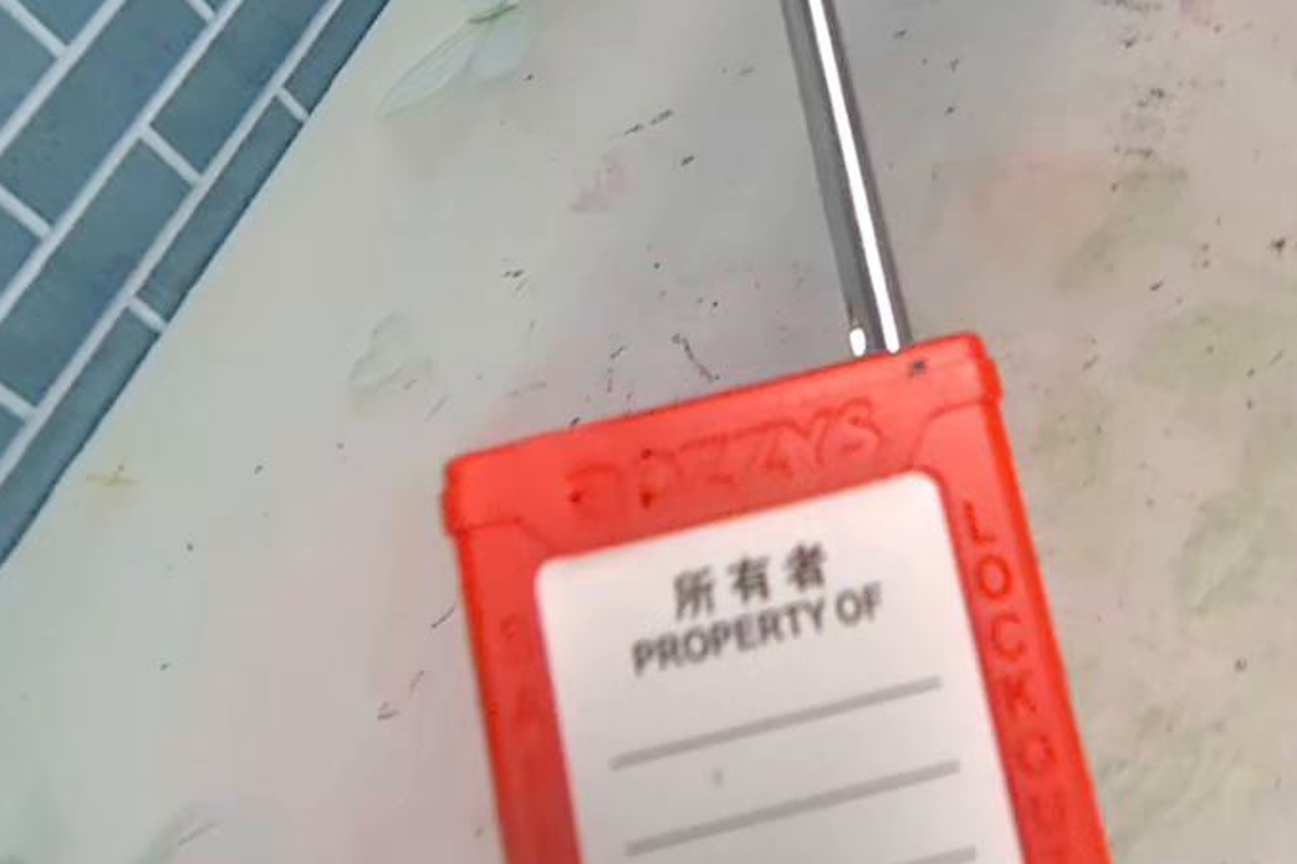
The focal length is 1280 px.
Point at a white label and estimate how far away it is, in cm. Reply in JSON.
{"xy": [799, 847], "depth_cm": 8.2}
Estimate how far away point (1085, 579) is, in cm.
32.0
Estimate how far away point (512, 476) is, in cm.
8.6
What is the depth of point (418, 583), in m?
0.419
